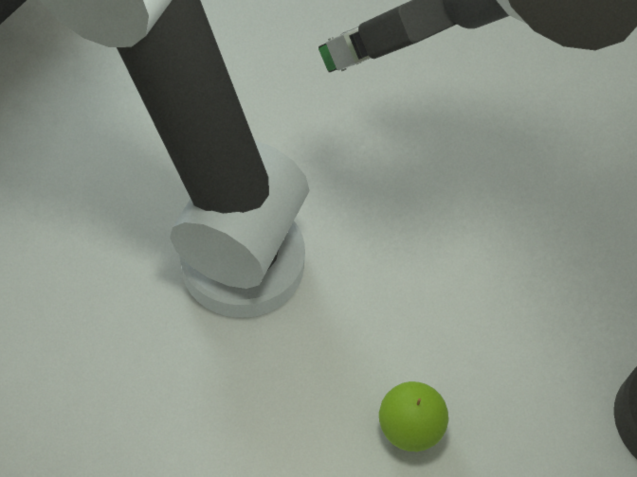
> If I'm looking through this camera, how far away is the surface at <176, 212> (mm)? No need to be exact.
1012 mm.
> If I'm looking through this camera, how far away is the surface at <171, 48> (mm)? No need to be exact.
698 mm.
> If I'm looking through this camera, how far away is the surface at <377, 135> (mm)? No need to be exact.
1082 mm.
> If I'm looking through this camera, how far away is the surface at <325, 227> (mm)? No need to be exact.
1011 mm.
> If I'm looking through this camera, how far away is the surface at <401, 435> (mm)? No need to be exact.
843 mm.
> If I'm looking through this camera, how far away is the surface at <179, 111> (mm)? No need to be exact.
744 mm.
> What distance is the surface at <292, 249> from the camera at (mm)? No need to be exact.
953 mm.
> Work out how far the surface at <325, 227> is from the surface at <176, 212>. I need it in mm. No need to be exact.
162 mm.
